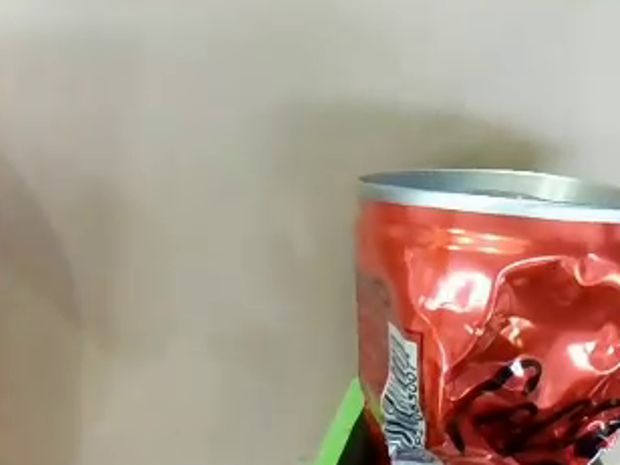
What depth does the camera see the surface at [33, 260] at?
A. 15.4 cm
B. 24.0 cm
A.

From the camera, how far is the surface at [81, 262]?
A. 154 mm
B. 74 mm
A.

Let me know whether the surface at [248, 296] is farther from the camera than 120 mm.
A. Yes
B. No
A.

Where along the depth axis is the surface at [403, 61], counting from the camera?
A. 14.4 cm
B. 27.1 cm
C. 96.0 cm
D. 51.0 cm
A.

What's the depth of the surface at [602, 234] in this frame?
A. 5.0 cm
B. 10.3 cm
B.

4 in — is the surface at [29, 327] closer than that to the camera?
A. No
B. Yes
A.

